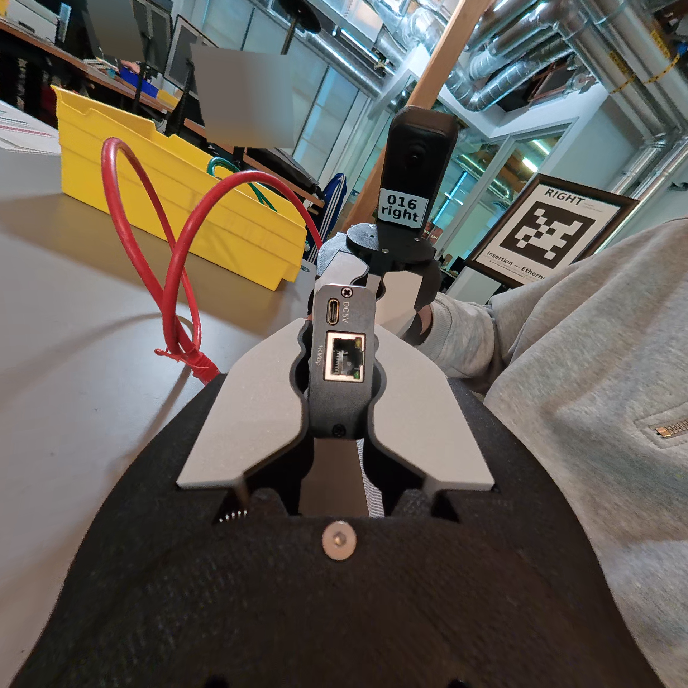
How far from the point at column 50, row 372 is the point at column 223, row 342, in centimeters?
About 11.7cm apart.
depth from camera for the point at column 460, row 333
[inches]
The point at column 460, row 333 sits about 14.7in away.
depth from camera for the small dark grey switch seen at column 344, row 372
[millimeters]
Around 101mm.
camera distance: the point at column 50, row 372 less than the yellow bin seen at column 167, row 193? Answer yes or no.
yes
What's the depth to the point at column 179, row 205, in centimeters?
Somewhere near 34.9cm.
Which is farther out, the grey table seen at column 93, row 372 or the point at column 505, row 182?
The point at column 505, row 182 is the farther one.
